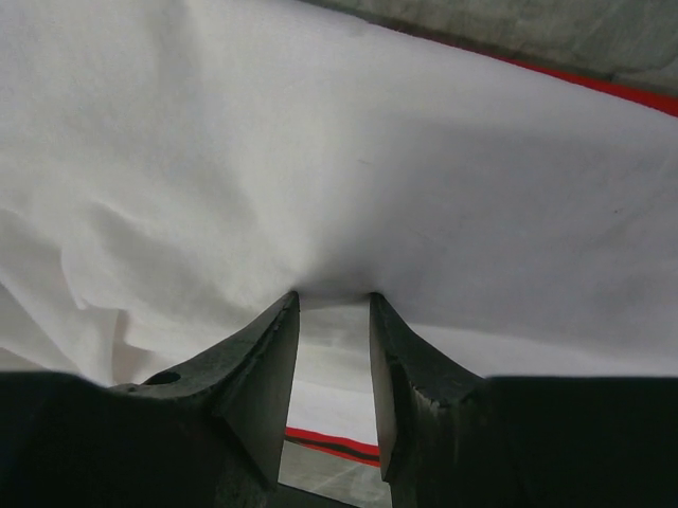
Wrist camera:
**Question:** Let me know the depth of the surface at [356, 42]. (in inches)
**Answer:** 3.7 inches

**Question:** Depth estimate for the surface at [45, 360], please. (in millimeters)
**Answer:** 224 millimeters

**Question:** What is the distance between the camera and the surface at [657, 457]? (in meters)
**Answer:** 0.030 meters

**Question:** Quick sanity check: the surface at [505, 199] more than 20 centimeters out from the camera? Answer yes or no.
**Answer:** no

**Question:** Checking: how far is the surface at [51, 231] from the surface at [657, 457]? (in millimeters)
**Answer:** 197 millimeters

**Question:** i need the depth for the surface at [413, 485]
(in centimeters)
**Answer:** 6.8 centimeters

